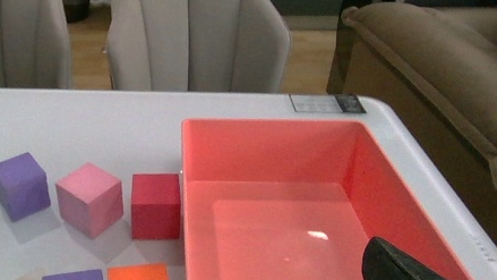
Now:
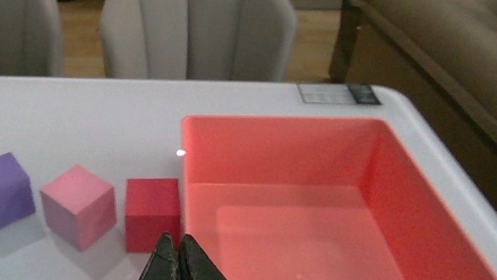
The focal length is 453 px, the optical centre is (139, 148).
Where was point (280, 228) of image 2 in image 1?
[270, 219]
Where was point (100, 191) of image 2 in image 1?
[109, 184]
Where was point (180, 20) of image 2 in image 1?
[181, 38]
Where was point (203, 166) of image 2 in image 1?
[201, 164]
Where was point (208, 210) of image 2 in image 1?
[206, 204]
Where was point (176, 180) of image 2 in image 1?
[176, 175]
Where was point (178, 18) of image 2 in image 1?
[179, 36]
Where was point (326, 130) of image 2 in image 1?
[311, 132]
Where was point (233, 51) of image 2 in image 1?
[231, 67]
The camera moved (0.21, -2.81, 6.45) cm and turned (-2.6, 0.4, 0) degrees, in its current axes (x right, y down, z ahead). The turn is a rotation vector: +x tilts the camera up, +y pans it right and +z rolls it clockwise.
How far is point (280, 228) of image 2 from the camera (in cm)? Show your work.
Match in image 1: (270, 219)
Lens distortion: small
With the camera's turn undone = (270, 219) rotated by (2.6, -0.4, 0) degrees = (266, 198)
Shift in y = 198 - 228 = -30 px
Pixels from centre = 198 - 148 = 50 px
Depth = (focal length * move down - pixels from centre * move ahead) / shift = (453 * (-2.81) - 50 * 6.45) / (-30) = (-1272.93 - 322.5) / (-30) = -1595.43 / (-30) = 53.2 cm
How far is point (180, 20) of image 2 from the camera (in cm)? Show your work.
Match in image 1: (181, 38)
Lens distortion: small
With the camera's turn undone = (181, 38) rotated by (2.6, -0.4, 0) degrees = (178, 16)
Shift in y = 16 - 20 = -4 px, too small to triangulate
Depth by eye: about 104.9 cm
